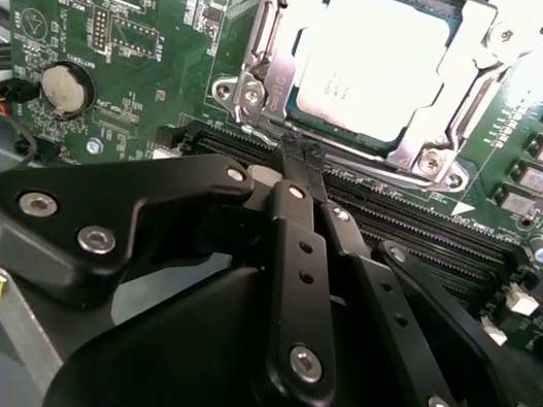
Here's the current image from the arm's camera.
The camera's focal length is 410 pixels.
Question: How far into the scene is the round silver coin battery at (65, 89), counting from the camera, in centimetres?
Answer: 16.7 centimetres

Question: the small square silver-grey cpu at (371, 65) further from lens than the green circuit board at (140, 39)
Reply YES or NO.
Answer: NO

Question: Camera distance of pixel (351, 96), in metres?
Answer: 0.140 metres

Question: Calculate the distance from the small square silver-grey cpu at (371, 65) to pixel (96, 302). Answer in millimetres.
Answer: 110 millimetres

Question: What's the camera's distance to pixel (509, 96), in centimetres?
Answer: 13.6 centimetres

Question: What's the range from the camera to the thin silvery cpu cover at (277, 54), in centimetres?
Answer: 14.0 centimetres

